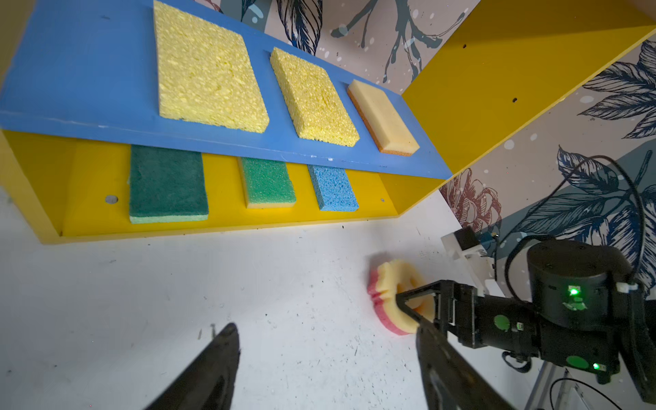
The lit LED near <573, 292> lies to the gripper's right.
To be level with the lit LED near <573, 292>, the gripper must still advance 8.6 centimeters.
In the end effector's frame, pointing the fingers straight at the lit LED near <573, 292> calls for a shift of 22.0 centimeters to the right and 7.3 centimeters down.
